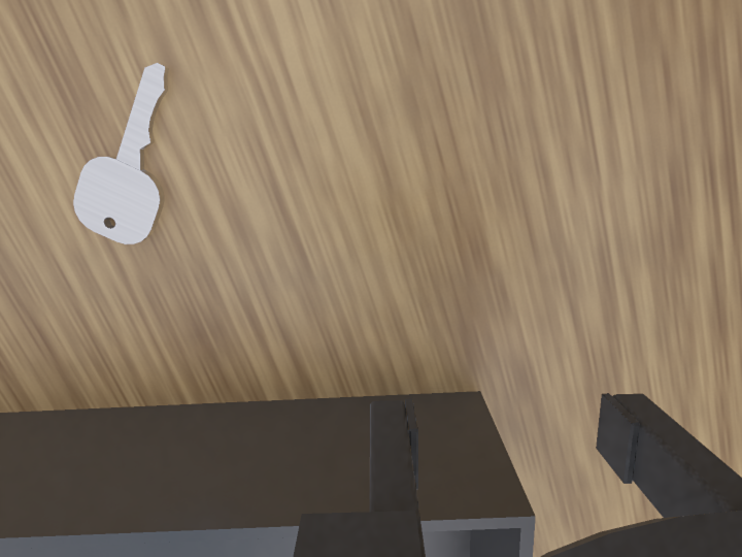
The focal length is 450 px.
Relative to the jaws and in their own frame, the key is 11.4 cm left, 6.1 cm up and 4.8 cm forward.
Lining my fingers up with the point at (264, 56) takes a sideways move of 6.8 cm left.
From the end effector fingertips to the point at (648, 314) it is 8.8 cm.
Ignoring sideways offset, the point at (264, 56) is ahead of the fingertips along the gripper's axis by 5.0 cm.
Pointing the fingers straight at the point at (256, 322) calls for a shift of 7.7 cm left and 0.7 cm up.
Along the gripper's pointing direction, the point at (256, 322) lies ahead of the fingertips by 5.4 cm.
